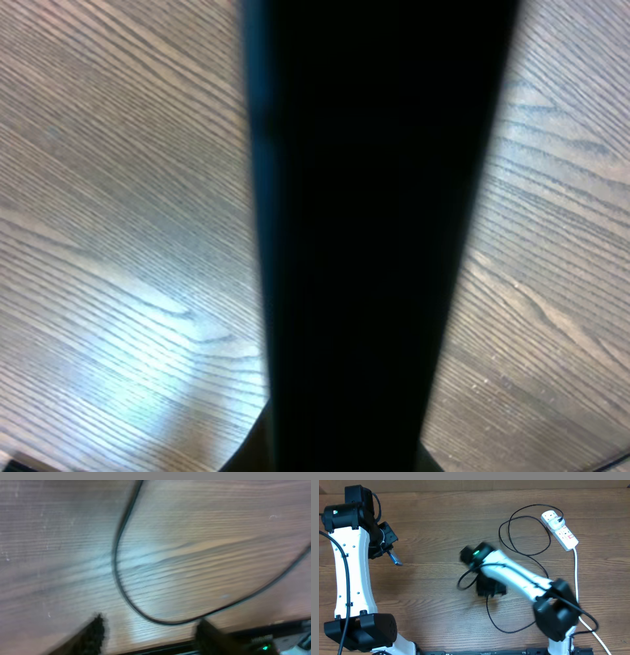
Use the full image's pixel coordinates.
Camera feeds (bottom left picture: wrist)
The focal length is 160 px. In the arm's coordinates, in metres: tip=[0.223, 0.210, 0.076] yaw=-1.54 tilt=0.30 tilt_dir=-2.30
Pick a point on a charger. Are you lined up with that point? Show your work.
Charger: at (115, 563)
Where the gripper would land: (136, 552)
Gap right in the image ~ -0.023 m
Gap up in the image ~ -0.010 m
Image right, in the arm's axes = (cos(yaw), sin(yaw)) = (cos(-1.54), sin(-1.54)) = (0.031, -1.000)
Image up, in the arm's axes = (-sin(yaw), cos(yaw)) = (1.000, 0.031)
Move = gap right * image right + gap up * image up = -0.023 * (0.031, -1.000) + (-0.010) * (1.000, 0.031) = (-0.011, 0.023) m
Target = tip + move = (0.223, 0.210) + (-0.011, 0.023) = (0.212, 0.233) m
Length of the move = sqrt((-0.011)**2 + 0.023**2) = 0.025 m
Lined up (within 0.02 m)? 0.025 >= 0.02, so no
